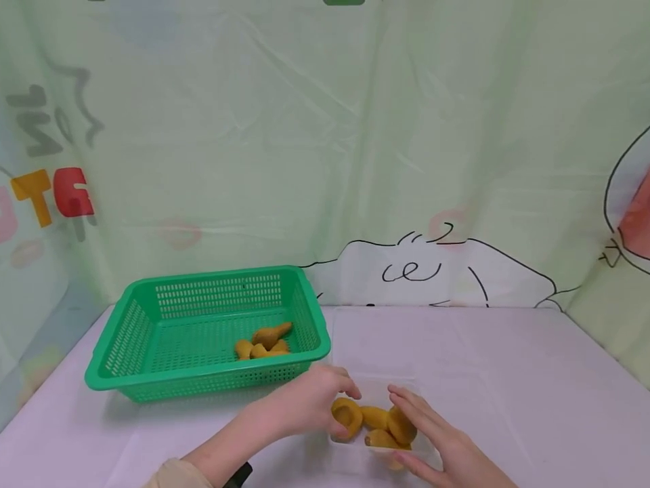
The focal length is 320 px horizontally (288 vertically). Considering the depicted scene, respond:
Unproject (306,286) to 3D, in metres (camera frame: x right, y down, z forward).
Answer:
(-0.037, 0.090, 0.619)

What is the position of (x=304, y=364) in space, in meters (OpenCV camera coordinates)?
(-0.033, 0.209, 0.504)

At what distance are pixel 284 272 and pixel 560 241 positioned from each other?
1.742 feet

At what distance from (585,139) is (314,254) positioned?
0.48m

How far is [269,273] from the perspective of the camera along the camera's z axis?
2.209 ft

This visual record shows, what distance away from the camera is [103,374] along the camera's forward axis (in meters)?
0.42

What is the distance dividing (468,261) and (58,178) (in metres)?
0.79

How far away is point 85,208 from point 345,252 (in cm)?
50.2

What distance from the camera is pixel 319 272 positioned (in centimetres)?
66.9

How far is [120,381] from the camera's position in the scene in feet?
1.36

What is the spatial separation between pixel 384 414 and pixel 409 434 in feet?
0.12

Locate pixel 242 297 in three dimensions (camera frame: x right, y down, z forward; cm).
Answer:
(-17.5, 12.7, 67.6)

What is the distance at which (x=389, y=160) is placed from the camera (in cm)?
54.4

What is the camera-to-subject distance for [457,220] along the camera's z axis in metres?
0.60

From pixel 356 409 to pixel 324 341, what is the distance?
11.5 cm

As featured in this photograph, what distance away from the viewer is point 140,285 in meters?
0.60

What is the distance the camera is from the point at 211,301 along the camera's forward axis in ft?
2.16

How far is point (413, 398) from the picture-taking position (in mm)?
410
